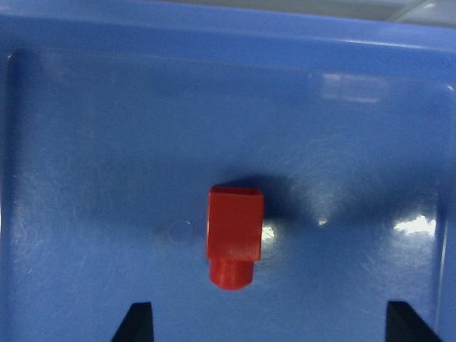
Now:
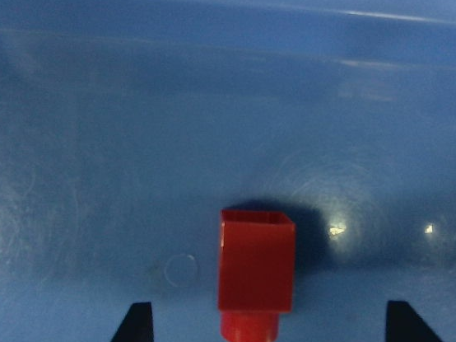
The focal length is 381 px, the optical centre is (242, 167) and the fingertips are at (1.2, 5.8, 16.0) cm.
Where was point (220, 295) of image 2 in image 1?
[208, 249]
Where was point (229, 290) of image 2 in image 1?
[214, 243]
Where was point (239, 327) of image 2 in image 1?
[222, 272]
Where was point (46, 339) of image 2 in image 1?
[77, 282]
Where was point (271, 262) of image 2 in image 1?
[246, 223]
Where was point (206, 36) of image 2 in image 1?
[205, 53]
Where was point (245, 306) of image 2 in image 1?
[227, 256]
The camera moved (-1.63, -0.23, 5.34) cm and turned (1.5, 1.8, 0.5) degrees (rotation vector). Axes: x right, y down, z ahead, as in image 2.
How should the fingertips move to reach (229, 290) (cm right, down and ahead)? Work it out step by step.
Same point in image 1: (214, 243)
Lens distortion: small
Without the rotation = (214, 243) rotated by (-1.5, -1.8, -0.5) degrees = (202, 254)
Shift in y = 254 - 290 = -36 px
Pixels from centre = 254 - 167 = 87 px
Depth = (focal length * move down - pixels from centre * move ahead) / shift = (381 * (-0.23) - 87 * 5.34) / (-36) = (-87.63 - 464.58) / (-36) = -552.21 / (-36) = 15.3 cm
Right of the camera = (x - centre x) * depth / focal length = (229 - 242) * 15.3 / 381 = -0.5 cm
Down from the camera = (y - centre y) * depth / focal length = (290 - 167) * 15.3 / 381 = 4.9 cm
Offset = (right, down, depth) - fingertips = (-0.5, 4.9, 15.3) - (1.2, 5.8, 16.0) = (-1.7, -0.9, -0.7) cm
Would closing now pinch that exact spot? yes
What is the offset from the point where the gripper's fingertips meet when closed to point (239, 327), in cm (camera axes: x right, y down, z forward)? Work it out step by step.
Same point in image 1: (222, 272)
Lens distortion: small
Without the rotation = (222, 272) rotated by (-1.5, -1.8, -0.5) degrees = (211, 283)
Shift in y = 283 - 327 = -44 px
Pixels from centre = 283 - 167 = 116 px
Depth = (focal length * move down - pixels from centre * move ahead) / shift = (381 * (-0.23) - 116 * 5.34) / (-44) = (-87.63 - 619.44) / (-44) = -707.07 / (-44) = 16.1 cm
Right of the camera = (x - centre x) * depth / focal length = (239 - 242) * 16.1 / 381 = -0.1 cm
Down from the camera = (y - centre y) * depth / focal length = (327 - 167) * 16.1 / 381 = 6.8 cm
Offset = (right, down, depth) - fingertips = (-0.1, 6.8, 16.1) - (1.2, 5.8, 16.0) = (-1.3, 1.0, 0.1) cm
Would closing now pinch that exact spot? yes
